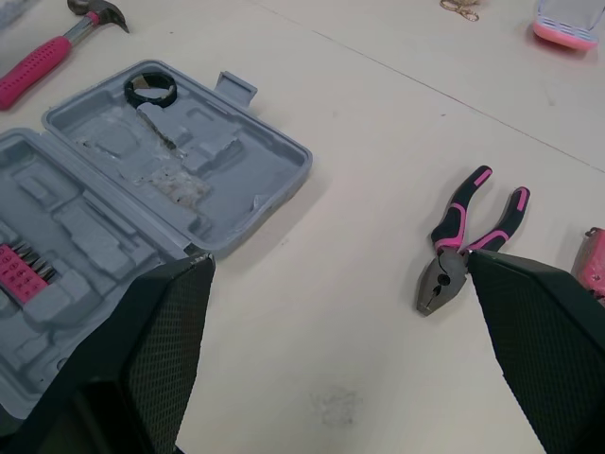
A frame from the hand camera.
Determine whether pixel (286, 327) or pixel (386, 220) is closer to the camera.
=> Pixel (286, 327).
Determine whether pixel (8, 149) or pixel (446, 22) is closer to the camera.
=> Pixel (8, 149).
Determine whether pixel (354, 303) or pixel (404, 133) is closer to the camera.
=> Pixel (354, 303).
Please tell me the depth of pixel (384, 433) as seen from the camera. In millimeters, please.
=> 214 millimetres.
Compute the norm of the vector from pixel (286, 327) to pixel (446, 22). In millimeters, please.
=> 459 millimetres.
Kindly provide the distance between pixel (354, 303) and pixel (384, 433). In millimeters, please.
=> 81 millimetres.
